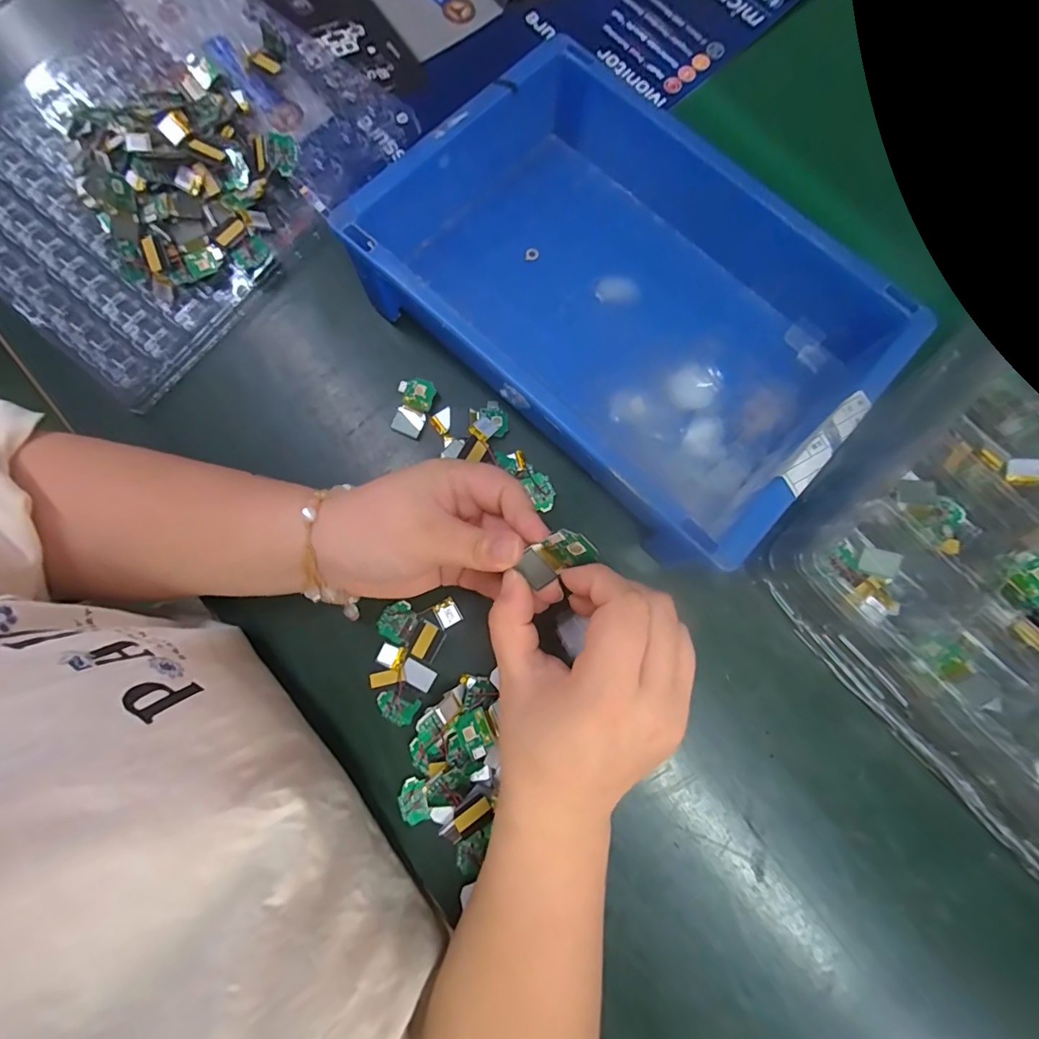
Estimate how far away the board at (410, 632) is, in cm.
30.8
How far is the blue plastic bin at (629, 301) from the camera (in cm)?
31.5
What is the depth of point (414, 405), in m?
0.326
